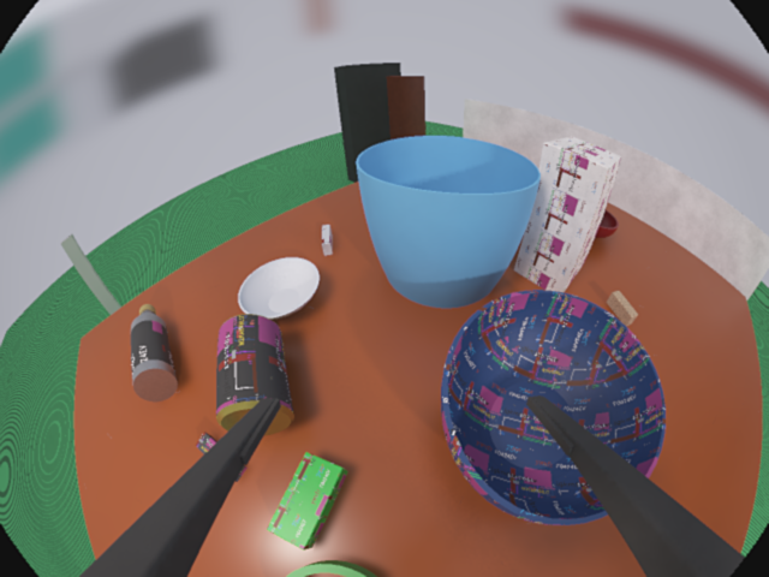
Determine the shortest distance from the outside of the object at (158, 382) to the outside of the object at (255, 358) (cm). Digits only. 8
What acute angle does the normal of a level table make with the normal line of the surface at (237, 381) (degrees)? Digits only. 2
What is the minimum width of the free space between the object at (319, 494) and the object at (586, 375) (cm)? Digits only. 9
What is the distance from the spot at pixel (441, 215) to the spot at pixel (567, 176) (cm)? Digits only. 17
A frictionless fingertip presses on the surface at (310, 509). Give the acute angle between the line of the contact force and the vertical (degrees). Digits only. 0
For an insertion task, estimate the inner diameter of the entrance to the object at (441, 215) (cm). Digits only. 21
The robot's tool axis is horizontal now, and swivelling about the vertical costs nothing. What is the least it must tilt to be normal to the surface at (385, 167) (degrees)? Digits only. 3
